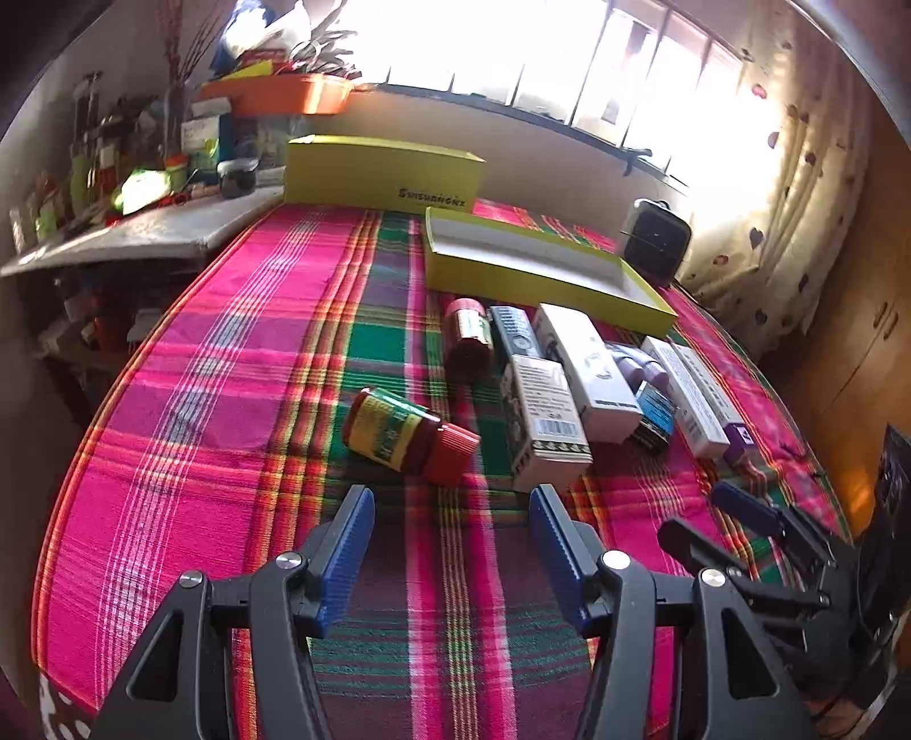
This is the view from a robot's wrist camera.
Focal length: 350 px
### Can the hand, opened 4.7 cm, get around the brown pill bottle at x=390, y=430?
yep

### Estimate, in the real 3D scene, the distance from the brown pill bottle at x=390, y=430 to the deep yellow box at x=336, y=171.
about 40.6 cm

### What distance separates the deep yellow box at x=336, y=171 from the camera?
about 37.1 cm

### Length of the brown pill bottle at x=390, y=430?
about 5.7 cm

